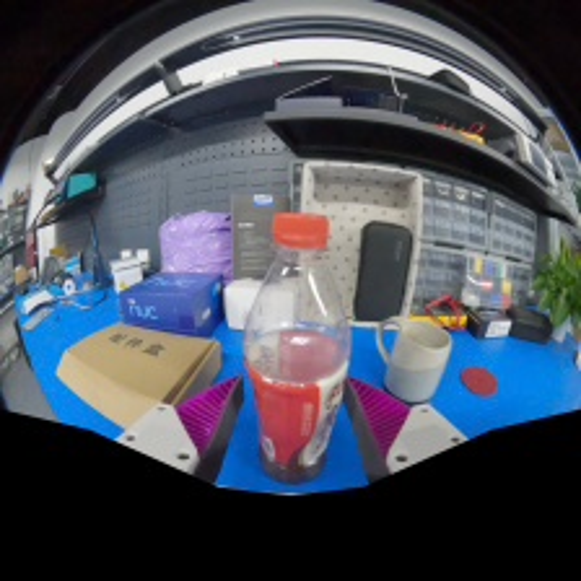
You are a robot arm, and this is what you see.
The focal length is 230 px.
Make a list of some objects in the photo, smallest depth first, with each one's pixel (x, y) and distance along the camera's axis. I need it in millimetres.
1. plastic bottle: [296, 346], 103 mm
2. brown cardboard box: [123, 372], 208 mm
3. beige ceramic mug: [418, 359], 221 mm
4. blue box: [169, 302], 366 mm
5. black power bank: [385, 247], 422 mm
6. white box: [239, 296], 453 mm
7. white box: [354, 195], 473 mm
8. gray box: [252, 239], 498 mm
9. purple plastic bag: [198, 242], 515 mm
10. white box: [125, 273], 678 mm

